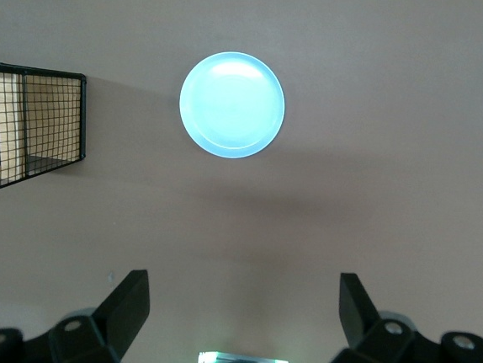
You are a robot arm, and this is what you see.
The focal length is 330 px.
Would a 20 inches slot accommodate the pale blue plate widthwise? Yes or no?
Answer:
yes
Let me know the depth of the pale blue plate.
Answer:
Approximately 23.3 inches.
